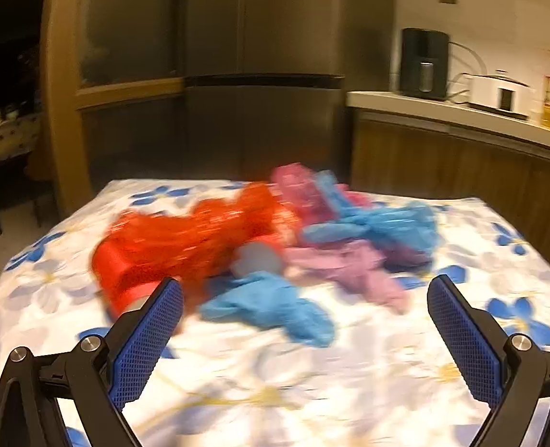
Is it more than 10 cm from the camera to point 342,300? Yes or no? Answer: yes
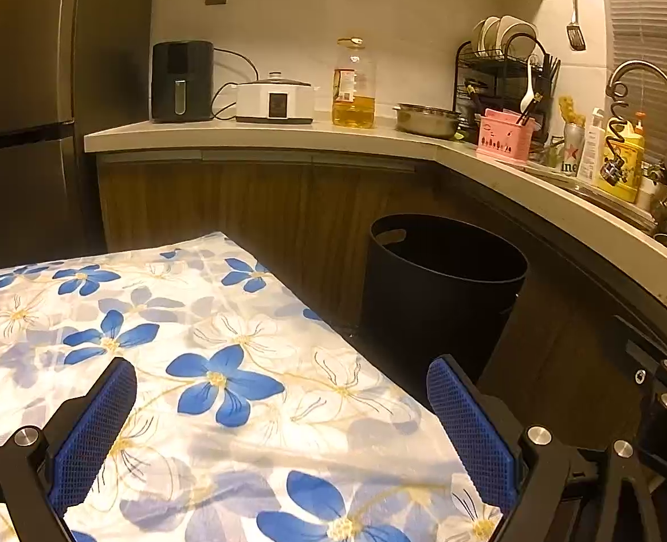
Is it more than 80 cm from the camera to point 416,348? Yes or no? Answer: no
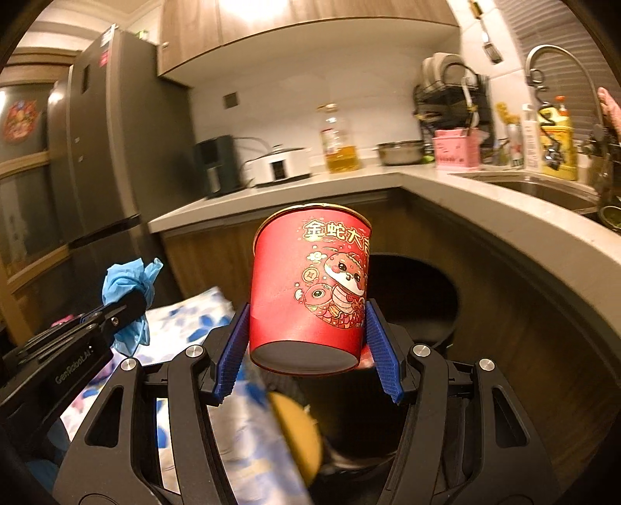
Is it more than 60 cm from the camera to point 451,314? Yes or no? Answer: no
